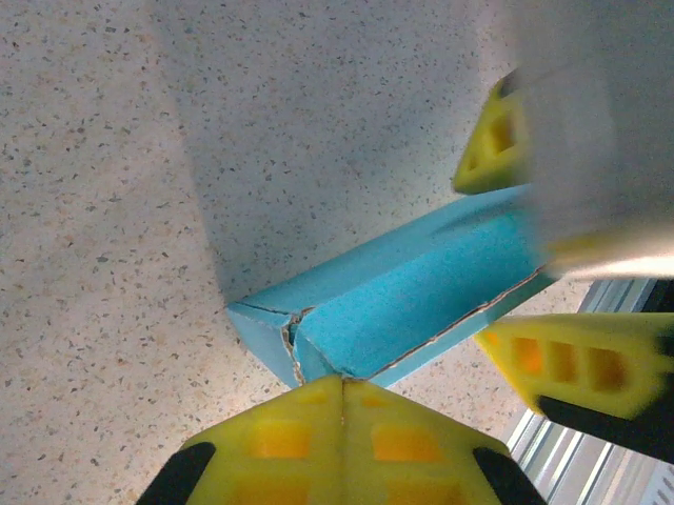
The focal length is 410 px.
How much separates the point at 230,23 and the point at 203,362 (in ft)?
0.643

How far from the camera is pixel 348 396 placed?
0.263 feet

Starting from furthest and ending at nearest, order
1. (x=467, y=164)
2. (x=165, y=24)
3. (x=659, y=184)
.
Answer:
(x=165, y=24)
(x=467, y=164)
(x=659, y=184)

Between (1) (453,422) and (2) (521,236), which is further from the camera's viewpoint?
(2) (521,236)

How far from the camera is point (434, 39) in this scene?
11.56 inches

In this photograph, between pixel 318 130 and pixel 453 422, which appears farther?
pixel 318 130

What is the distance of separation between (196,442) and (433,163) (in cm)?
25.1

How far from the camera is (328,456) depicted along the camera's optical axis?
2.38 inches

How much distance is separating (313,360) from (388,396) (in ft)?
0.100

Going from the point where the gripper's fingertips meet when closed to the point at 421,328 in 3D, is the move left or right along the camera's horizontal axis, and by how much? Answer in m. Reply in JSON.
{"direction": "right", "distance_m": 0.021}

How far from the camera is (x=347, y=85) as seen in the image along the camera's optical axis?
10.41 inches

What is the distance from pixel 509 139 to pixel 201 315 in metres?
0.170

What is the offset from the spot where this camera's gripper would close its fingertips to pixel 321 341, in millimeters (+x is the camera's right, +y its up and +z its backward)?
(-5, 12, -10)

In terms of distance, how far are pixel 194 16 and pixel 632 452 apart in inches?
17.13

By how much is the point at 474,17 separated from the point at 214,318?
0.289 meters

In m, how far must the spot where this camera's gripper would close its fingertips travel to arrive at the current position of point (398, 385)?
0.171

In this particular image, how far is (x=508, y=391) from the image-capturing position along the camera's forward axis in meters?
0.281

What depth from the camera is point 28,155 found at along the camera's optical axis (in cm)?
19.8

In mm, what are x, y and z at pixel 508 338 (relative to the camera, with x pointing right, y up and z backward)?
(51, -26, -122)

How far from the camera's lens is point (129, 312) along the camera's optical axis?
0.206m

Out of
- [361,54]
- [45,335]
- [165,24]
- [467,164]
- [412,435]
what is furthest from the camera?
[361,54]

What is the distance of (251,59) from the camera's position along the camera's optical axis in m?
0.244

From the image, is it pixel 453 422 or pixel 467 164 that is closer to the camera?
pixel 453 422

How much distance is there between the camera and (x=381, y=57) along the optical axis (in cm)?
27.6

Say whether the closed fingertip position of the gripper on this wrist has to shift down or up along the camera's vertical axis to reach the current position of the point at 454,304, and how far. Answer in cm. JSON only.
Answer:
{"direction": "up", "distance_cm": 2.0}

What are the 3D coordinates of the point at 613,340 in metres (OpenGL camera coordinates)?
(0.064, -0.021, -0.094)

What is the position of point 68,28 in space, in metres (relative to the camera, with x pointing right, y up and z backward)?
(-0.139, 0.116, -0.211)
